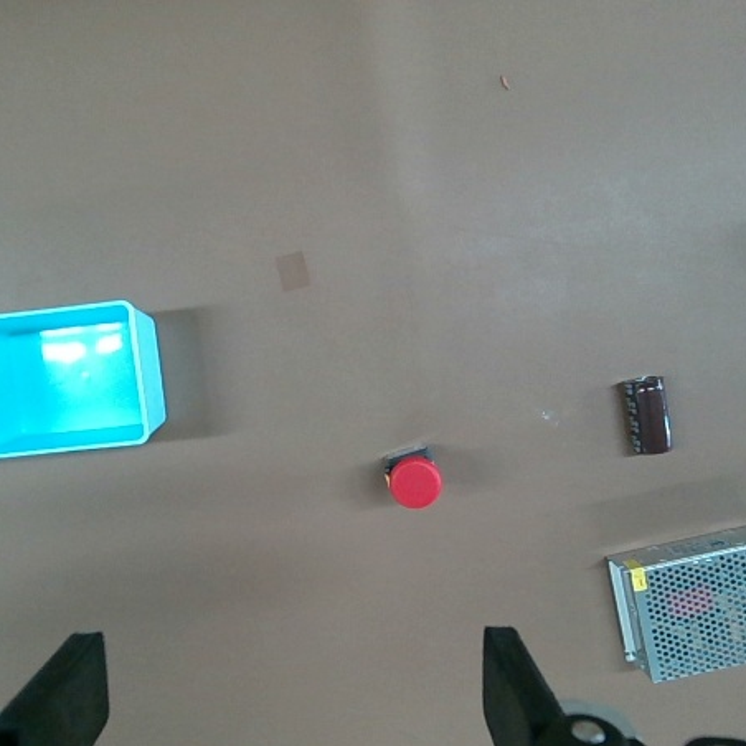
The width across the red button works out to 4.1 centimeters.
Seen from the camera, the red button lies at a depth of 47.7 centimeters.
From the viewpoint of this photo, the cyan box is 50.8 centimeters away.
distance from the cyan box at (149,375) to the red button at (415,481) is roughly 22.4 centimeters
